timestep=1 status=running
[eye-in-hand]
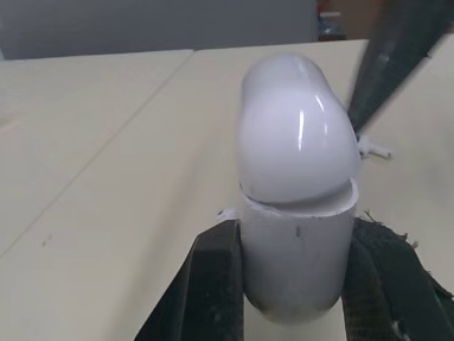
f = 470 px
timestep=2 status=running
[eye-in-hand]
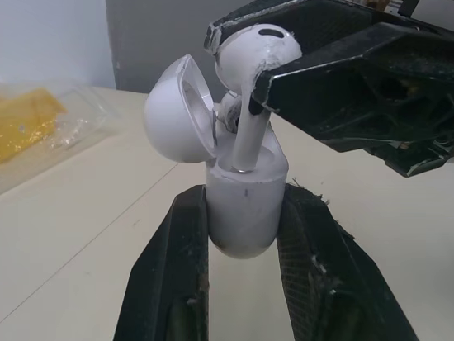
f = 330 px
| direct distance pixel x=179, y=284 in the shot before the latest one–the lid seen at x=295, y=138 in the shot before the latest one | 2.9 cm |
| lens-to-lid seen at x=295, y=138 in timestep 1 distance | 7.2 cm |
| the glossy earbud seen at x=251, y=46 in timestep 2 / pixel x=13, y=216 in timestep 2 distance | 35.7 cm |
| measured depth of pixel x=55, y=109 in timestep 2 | 47.5 cm |
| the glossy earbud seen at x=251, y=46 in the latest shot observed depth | 7.0 cm |
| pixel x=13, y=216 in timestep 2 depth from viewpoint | 33.2 cm |
